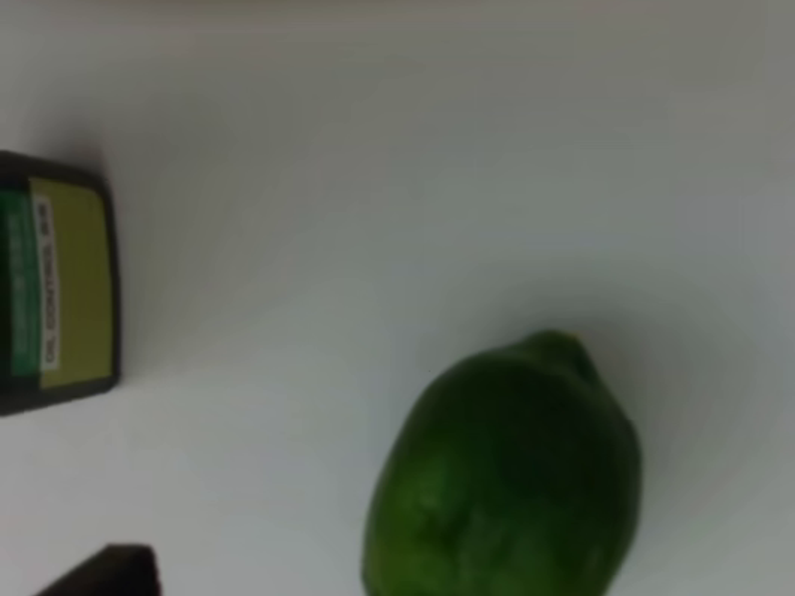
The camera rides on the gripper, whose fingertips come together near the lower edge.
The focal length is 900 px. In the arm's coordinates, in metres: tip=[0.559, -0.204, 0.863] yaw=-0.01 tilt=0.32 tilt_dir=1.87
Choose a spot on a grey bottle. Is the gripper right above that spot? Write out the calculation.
Grey bottle: pixel (51, 284)
Where the gripper would land: (531, 457)
Offset right in the image ~ -0.123 m
Offset up in the image ~ 0.038 m
Image right, in the arm's axes = (cos(yaw), sin(yaw)) = (cos(-0.01), sin(-0.01)) = (1.000, -0.010)
Image up, in the arm's axes = (-sin(yaw), cos(yaw)) = (0.010, 1.000)
Move = offset right * image right + offset up * image up = -0.123 * (1.000, -0.010) + 0.038 * (0.010, 1.000) = (-0.123, 0.039) m
New position = tip + move = (0.559, -0.204) + (-0.123, 0.039) = (0.436, -0.165) m
Distance to move = sqrt((-0.123)**2 + 0.039**2) = 0.129 m
Lined up (within 0.02 m)? 0.129 >= 0.02, so no
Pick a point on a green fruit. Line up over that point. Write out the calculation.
Green fruit: pixel (502, 508)
Where the gripper would land: (531, 457)
Offset right in the image ~ -0.006 m
Offset up in the image ~ -0.011 m
Image right, in the arm's axes = (cos(yaw), sin(yaw)) = (cos(-0.01), sin(-0.01)) = (1.000, -0.010)
Image up, in the arm's axes = (-sin(yaw), cos(yaw)) = (0.010, 1.000)
Move = offset right * image right + offset up * image up = -0.006 * (1.000, -0.010) + (-0.011) * (0.010, 1.000) = (-0.006, -0.011) m
New position = tip + move = (0.559, -0.204) + (-0.006, -0.011) = (0.553, -0.215) m
Distance to move = sqrt((-0.006)**2 + (-0.011)**2) = 0.013 m
Lined up already (within 0.02 m)? 0.013 < 0.02, so yes
